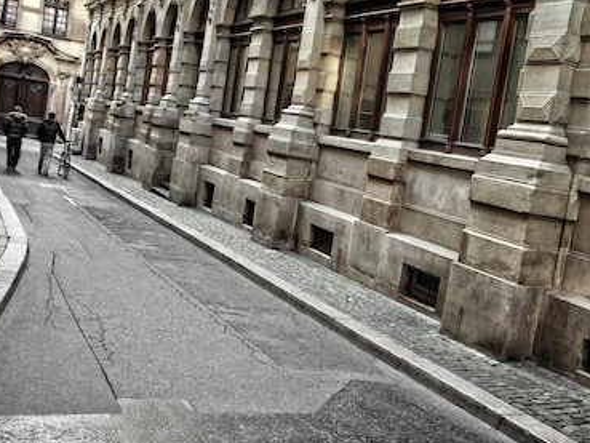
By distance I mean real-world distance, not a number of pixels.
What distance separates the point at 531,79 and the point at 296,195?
633cm

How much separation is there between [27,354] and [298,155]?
784 cm

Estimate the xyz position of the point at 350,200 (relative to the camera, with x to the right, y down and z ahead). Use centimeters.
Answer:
(89, -33, 1288)

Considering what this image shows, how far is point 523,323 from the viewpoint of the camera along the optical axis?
8031 millimetres

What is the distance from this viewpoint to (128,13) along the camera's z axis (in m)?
30.0

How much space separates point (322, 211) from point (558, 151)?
5.73 meters

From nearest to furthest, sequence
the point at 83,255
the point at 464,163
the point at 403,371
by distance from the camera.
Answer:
the point at 403,371, the point at 464,163, the point at 83,255

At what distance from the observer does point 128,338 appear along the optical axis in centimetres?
768

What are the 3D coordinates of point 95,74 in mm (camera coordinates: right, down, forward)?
(-8693, -6439, 36915)

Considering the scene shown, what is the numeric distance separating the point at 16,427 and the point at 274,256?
27.1 feet

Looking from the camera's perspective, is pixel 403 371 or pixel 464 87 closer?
pixel 403 371

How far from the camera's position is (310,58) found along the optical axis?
1430 centimetres

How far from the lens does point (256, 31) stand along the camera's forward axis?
17185 mm

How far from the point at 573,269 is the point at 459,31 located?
413 cm

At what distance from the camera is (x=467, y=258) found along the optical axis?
8.77m

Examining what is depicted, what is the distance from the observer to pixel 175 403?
19.7ft

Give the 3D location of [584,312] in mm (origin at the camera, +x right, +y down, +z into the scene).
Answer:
(2778, 875, 7557)

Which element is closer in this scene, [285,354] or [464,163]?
[285,354]

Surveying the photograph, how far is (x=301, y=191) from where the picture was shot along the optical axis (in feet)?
46.6

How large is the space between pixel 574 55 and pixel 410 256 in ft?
11.4

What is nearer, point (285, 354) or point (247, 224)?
point (285, 354)

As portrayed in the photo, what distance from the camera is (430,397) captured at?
22.7 feet

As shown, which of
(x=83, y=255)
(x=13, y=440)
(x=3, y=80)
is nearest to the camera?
(x=13, y=440)
